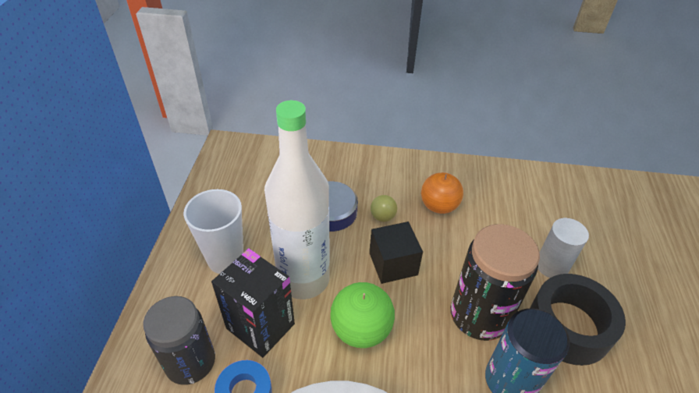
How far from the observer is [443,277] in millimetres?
740

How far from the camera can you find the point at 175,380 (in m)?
0.61

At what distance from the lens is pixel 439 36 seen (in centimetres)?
244.7

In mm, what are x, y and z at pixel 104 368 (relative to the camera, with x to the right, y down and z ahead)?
(-307, 216, 635)

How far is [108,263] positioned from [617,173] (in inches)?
36.79

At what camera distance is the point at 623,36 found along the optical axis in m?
2.49

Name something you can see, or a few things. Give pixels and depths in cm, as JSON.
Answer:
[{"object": "cube", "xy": [395, 252], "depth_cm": 69.8}, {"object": "can", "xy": [527, 352], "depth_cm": 53.1}, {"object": "cylinder", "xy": [562, 247], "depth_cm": 69.4}, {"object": "cup", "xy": [214, 216], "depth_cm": 72.5}]

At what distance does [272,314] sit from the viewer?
24.04 inches

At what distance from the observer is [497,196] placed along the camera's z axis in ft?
2.81

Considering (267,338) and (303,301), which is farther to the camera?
(303,301)

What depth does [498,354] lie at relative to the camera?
1.914 feet

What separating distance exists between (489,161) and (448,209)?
17.8 cm

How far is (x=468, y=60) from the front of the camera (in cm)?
230.3

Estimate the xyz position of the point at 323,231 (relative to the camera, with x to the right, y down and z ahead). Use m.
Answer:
(-0.032, 0.043, 0.626)

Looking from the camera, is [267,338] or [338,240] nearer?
[267,338]

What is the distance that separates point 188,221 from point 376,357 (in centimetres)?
30.1

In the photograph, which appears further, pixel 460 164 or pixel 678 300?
pixel 460 164

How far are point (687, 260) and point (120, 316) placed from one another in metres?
0.83
